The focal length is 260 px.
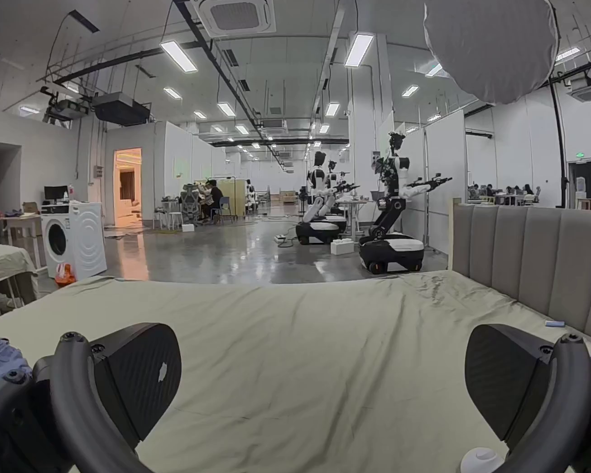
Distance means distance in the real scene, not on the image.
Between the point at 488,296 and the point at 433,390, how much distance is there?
580 millimetres

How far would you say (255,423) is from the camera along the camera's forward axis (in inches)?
15.72

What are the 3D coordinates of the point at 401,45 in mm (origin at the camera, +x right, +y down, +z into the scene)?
(2930, -5374, 5519)

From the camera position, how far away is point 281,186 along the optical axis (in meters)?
8.15

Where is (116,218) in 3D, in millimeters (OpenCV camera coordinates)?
(-5457, -396, 6665)

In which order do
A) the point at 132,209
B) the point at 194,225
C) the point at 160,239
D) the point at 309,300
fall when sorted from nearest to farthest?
the point at 309,300, the point at 160,239, the point at 194,225, the point at 132,209

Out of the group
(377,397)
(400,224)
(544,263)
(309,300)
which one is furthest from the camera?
(400,224)

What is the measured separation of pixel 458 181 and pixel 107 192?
8.68m

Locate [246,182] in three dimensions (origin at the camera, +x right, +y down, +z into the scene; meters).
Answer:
(-1.514, -1.613, 7.698)

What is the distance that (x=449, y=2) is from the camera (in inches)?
30.60

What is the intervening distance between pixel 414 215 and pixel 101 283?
3986mm

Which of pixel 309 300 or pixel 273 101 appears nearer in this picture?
pixel 309 300

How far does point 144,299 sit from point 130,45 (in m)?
7.60

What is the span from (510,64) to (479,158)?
985.7 centimetres

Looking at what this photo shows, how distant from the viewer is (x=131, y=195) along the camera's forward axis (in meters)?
7.04

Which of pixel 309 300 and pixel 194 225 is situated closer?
pixel 309 300

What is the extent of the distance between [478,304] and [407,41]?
7583 millimetres

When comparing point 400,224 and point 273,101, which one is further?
point 273,101

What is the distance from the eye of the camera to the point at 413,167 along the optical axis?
12.028 ft

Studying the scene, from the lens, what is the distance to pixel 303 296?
1032 millimetres

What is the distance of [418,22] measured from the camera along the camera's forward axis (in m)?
4.33

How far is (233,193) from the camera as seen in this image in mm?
7644

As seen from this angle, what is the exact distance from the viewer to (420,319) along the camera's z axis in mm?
738
